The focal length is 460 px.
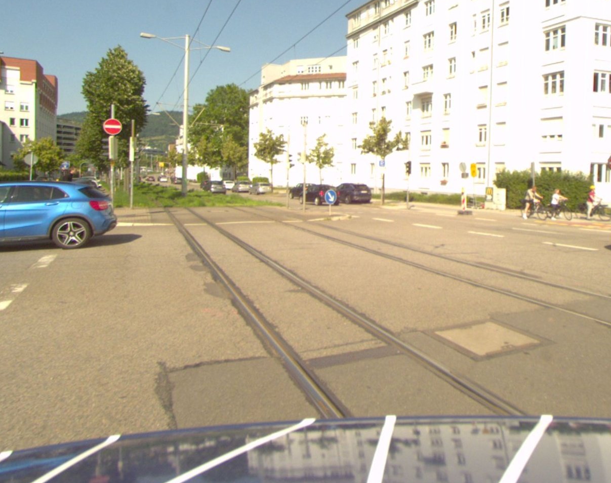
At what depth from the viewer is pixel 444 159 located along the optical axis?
36.0 metres

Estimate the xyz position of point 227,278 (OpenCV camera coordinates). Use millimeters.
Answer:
(-1215, 584, 8330)

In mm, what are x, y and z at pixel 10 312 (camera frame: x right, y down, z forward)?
(-3580, 837, 6791)

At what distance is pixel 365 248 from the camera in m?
11.2

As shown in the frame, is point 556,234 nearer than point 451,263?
No

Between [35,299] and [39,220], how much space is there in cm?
419

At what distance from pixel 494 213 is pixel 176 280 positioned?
2215 centimetres

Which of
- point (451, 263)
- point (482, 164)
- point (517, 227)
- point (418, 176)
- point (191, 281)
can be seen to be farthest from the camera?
point (418, 176)

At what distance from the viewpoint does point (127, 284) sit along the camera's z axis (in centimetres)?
809

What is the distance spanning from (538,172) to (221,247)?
23.2 m

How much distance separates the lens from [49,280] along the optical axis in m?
8.66

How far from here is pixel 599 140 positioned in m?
24.6

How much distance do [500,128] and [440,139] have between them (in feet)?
22.1

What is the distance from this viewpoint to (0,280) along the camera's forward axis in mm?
8875

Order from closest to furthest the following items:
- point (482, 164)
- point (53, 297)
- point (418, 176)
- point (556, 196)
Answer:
point (53, 297), point (556, 196), point (482, 164), point (418, 176)

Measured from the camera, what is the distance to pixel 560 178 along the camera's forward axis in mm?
24358

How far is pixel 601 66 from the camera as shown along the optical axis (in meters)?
23.8

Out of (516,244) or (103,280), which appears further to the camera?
(516,244)

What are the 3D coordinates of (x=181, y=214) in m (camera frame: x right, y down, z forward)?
(-5.18, -1.28, 21.96)

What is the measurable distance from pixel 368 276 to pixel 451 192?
29672mm

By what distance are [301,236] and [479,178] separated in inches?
986

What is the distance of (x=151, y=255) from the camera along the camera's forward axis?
1049 centimetres

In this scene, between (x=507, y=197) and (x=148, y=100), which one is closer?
(x=507, y=197)
